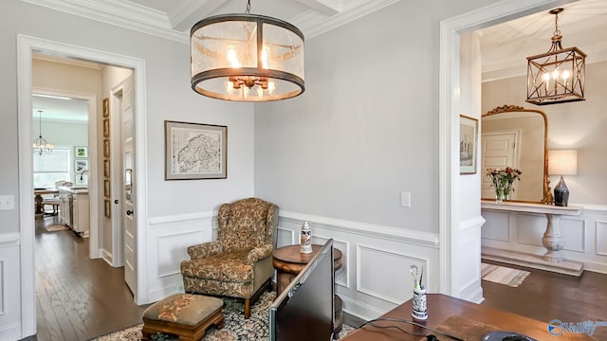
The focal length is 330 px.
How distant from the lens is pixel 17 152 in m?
2.64

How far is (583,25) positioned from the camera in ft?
12.0

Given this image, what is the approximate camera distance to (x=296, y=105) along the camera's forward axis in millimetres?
3600

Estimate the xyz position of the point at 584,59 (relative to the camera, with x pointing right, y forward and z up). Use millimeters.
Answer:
(3328, 3881, 1319)

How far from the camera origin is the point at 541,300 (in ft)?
11.1

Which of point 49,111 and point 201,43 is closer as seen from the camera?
point 201,43

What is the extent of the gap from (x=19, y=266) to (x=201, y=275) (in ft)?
4.68

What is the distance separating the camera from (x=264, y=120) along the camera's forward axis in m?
3.99

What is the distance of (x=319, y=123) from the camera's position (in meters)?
3.35

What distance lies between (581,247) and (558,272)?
1.72ft

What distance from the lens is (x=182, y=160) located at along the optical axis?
3.54 metres

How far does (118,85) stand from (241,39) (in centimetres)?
329

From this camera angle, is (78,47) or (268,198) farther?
(268,198)

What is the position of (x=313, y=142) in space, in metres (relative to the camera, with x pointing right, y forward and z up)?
(0.10, 3.41, 0.29)

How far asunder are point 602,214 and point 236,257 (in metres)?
4.56

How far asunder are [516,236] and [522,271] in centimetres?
73

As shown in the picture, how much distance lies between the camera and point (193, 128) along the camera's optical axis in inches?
142

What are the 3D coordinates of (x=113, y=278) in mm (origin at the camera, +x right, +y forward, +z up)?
(-2329, 4016, -1330)

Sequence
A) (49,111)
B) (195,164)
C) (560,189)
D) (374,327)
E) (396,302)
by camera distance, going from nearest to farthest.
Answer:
(374,327) → (396,302) → (195,164) → (560,189) → (49,111)

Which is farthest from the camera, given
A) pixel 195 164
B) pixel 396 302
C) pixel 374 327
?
pixel 195 164

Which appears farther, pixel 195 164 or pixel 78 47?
pixel 195 164

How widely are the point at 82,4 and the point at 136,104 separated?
0.93 m

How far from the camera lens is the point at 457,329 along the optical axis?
1191mm
